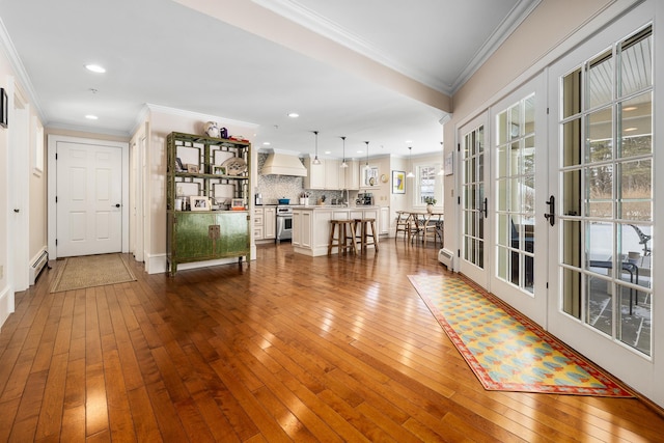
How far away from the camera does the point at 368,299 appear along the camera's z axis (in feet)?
10.3

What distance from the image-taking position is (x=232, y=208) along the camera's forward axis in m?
4.84

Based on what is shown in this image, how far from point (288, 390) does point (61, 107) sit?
539 cm

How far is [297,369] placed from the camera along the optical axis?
178 centimetres

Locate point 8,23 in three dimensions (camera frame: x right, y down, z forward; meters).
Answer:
(-2.61, -1.60, 2.49)

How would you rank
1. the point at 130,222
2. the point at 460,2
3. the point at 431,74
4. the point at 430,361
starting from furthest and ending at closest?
1. the point at 130,222
2. the point at 431,74
3. the point at 460,2
4. the point at 430,361

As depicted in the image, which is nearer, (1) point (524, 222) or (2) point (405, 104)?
(1) point (524, 222)

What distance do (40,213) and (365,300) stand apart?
5.30 m

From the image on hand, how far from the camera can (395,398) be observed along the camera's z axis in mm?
1511

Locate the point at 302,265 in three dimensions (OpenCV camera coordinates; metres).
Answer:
(-0.47, 0.70, 4.92)

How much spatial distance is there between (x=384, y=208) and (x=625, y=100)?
23.4 ft

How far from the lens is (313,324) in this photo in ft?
8.10

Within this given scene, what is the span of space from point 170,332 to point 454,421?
79.3 inches

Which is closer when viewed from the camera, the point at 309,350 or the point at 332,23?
the point at 309,350

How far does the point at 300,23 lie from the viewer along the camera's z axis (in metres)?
2.71

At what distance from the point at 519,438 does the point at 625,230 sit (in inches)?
49.7

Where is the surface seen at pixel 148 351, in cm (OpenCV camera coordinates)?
(-121, 85, 203)

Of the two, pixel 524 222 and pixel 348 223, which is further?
pixel 348 223

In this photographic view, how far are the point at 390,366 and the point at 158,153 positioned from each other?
14.2ft

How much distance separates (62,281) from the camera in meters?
3.80

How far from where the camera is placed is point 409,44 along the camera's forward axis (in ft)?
10.4

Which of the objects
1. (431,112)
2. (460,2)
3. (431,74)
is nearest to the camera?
(460,2)

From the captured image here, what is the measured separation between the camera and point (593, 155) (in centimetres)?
189
